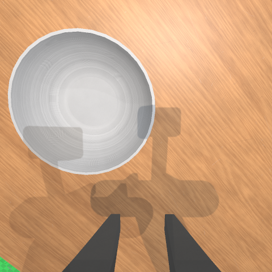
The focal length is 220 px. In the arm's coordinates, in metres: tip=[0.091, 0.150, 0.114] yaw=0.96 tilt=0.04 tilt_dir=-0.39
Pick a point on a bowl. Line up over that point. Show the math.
Bowl: pixel (81, 101)
Going straight down, the gripper lands at: (142, 143)
Gap right in the image ≈ -0.078 m
Gap up in the image ≈ 0.056 m
Image right, in the arm's axes = (cos(yaw), sin(yaw)) = (cos(0.96), sin(0.96)) = (0.574, 0.819)
Image up, in the arm's axes = (-sin(yaw), cos(yaw)) = (-0.819, 0.574)
Move = gap right × image right + gap up × image up = -0.078 × (0.574, 0.819) + 0.056 × (-0.819, 0.574) = (-0.091, -0.032) m
Target = tip + move = (0.091, 0.150) + (-0.091, -0.032) = (0.000, 0.118) m
Length of the move = √((-0.091)² + (-0.032)²) = 0.096 m
Already lined up (within 0.02 m)? 0.096 ≥ 0.02, so no
